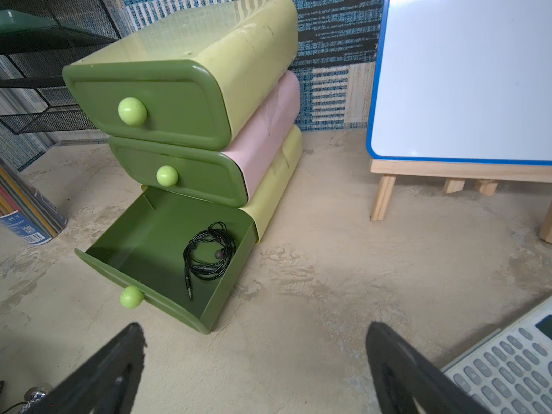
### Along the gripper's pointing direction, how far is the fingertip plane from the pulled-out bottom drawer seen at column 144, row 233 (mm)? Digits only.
258

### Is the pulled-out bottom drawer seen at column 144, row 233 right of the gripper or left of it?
left

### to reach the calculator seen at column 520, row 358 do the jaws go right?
yes

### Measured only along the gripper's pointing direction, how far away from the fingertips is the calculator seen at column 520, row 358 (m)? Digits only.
0.062

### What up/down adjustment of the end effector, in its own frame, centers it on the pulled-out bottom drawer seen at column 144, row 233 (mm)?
120 down

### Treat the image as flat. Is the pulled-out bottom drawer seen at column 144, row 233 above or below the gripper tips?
above

